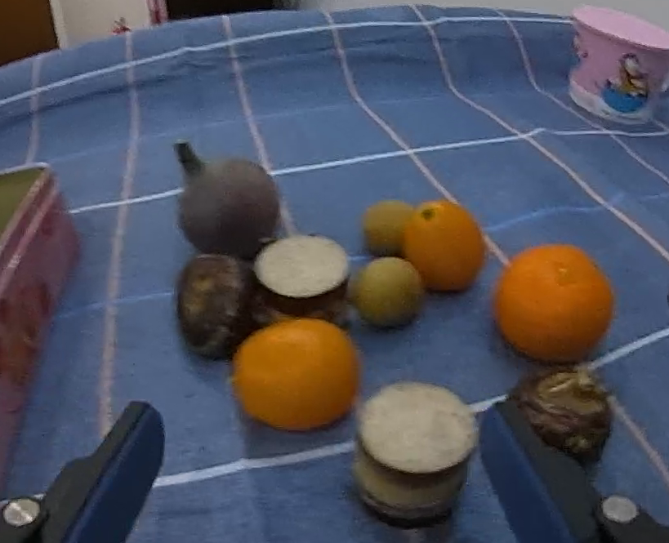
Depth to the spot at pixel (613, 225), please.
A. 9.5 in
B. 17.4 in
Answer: A. 9.5 in
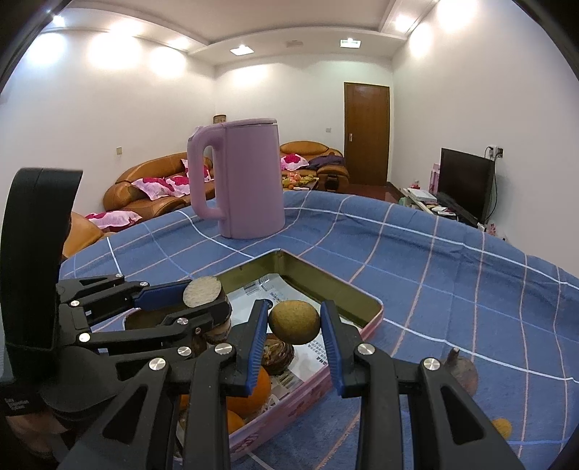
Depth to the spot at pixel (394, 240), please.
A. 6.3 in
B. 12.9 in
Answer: B. 12.9 in
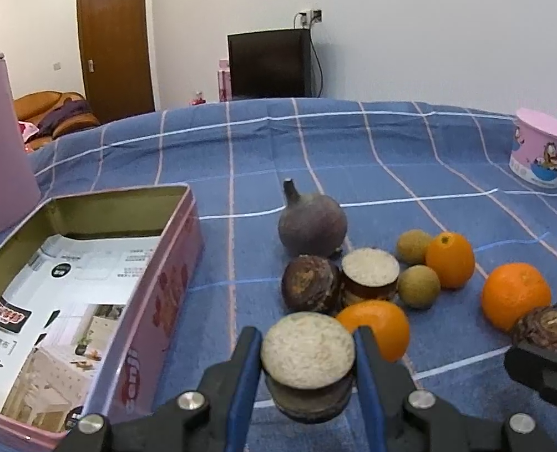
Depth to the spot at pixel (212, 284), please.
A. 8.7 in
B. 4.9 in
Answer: A. 8.7 in
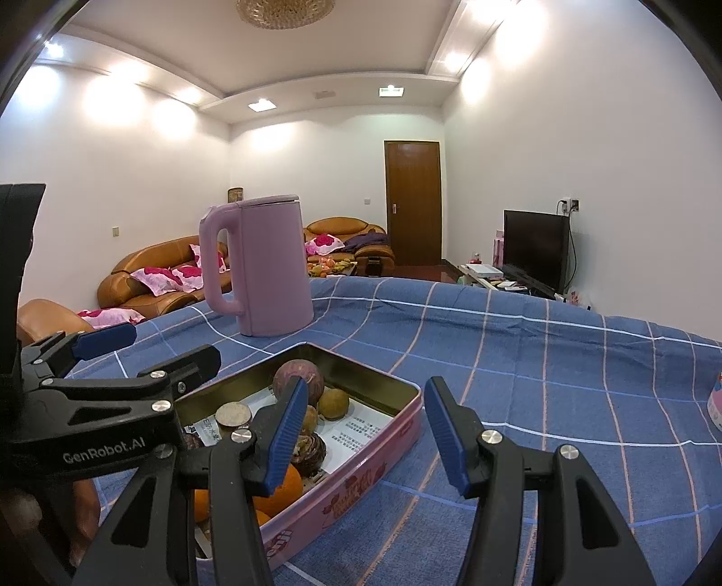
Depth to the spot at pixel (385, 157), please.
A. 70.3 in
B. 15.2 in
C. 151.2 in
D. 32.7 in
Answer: C. 151.2 in
